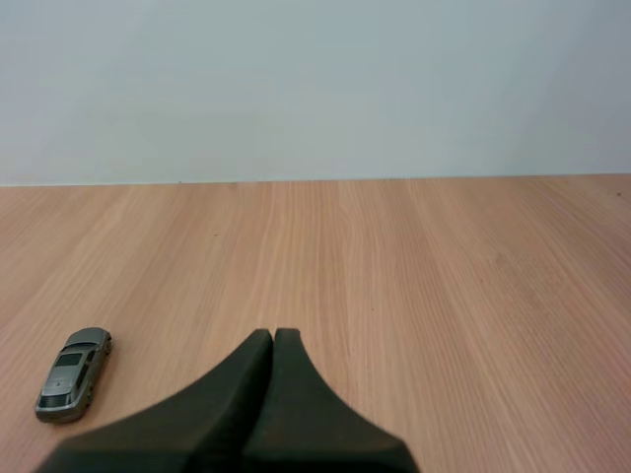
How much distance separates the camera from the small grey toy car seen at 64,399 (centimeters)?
~22 cm
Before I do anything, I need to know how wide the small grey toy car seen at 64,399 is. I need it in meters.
~0.03 m
